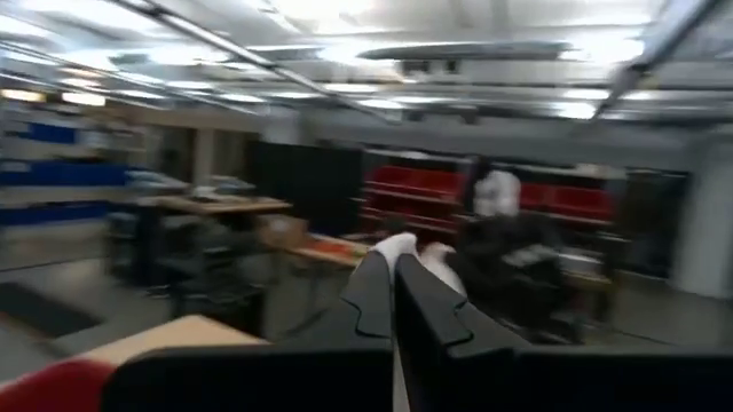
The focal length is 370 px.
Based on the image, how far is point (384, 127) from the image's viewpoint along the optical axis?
563.9 cm

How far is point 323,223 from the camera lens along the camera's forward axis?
477.4 cm

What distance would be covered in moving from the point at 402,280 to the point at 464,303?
0.65 inches

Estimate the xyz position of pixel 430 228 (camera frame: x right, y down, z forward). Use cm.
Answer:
(69.8, 21.0, 425.4)

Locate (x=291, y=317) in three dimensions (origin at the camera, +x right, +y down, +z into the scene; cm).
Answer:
(-76.4, 105.9, 364.0)

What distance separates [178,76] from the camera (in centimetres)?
554.9

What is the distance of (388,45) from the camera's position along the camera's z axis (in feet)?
14.57

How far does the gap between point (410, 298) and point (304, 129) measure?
19.607ft

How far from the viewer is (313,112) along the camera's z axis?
5834 millimetres

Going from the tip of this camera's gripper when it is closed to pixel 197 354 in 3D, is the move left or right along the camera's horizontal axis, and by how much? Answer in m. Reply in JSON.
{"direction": "left", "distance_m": 0.027}

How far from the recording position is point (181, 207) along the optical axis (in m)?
3.64

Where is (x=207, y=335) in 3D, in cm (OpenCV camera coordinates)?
(-59.0, 46.1, 134.7)

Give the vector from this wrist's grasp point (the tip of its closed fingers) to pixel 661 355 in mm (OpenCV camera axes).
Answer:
(19, -5, -74)

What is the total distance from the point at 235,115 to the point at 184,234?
287.9 cm

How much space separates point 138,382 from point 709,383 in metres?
0.06

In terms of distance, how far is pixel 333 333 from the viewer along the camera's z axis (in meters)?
0.06

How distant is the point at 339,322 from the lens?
0.218 ft

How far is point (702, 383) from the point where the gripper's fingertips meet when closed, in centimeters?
7.7

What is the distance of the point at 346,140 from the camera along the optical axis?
574.6 centimetres
